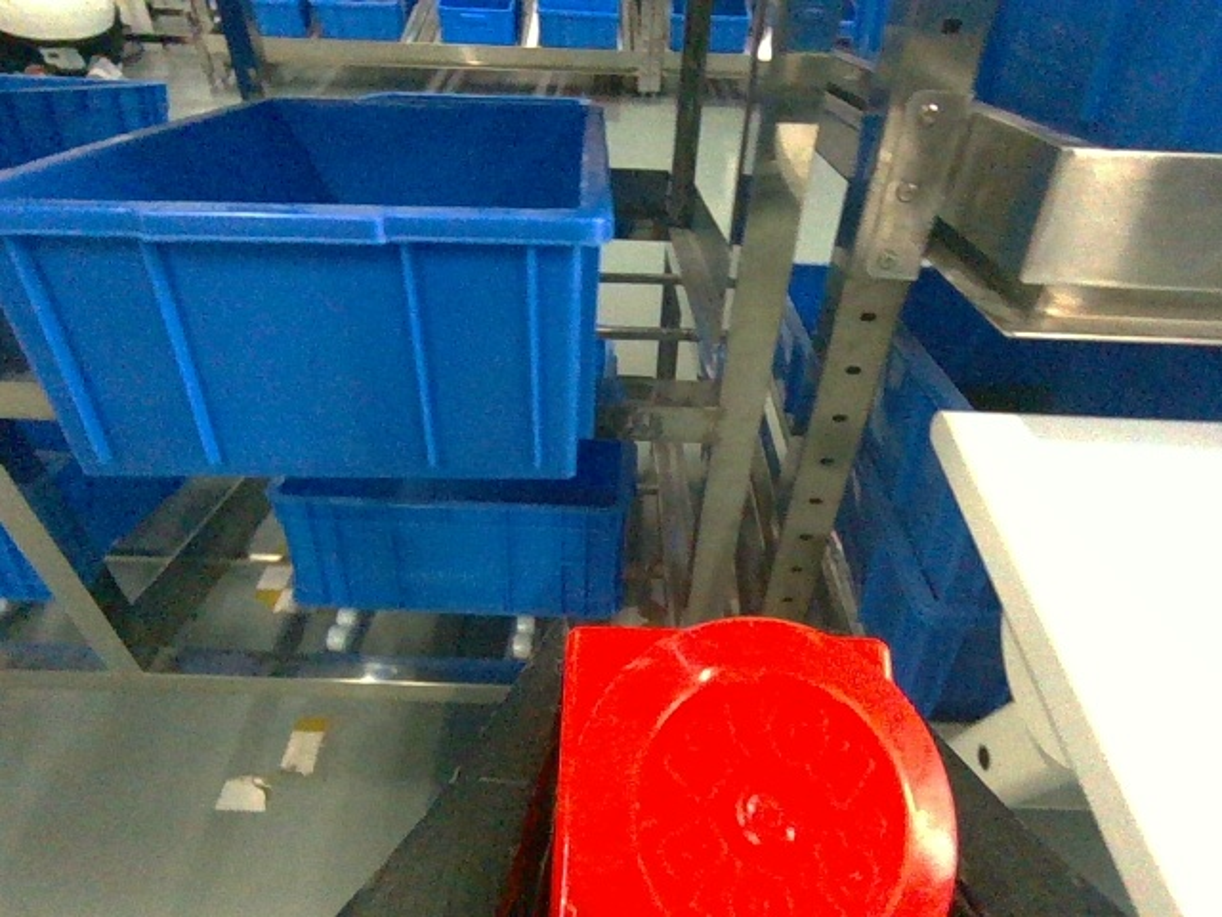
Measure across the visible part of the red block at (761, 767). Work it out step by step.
Real size ≈ 3.3 cm
Opposite edges: (560, 767), (942, 767)
Apparent size = 942 - 560 = 382 px
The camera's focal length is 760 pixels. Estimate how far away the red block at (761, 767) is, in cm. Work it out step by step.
Depth = focal length · real size / apparent size = 760 · 3.3 / 382 = 6.6 cm
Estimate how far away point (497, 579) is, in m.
0.956
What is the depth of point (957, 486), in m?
0.497
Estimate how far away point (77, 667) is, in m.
0.860
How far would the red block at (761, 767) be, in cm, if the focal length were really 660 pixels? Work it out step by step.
Depth = focal length · real size / apparent size = 660 · 3.3 / 382 = 5.7 cm
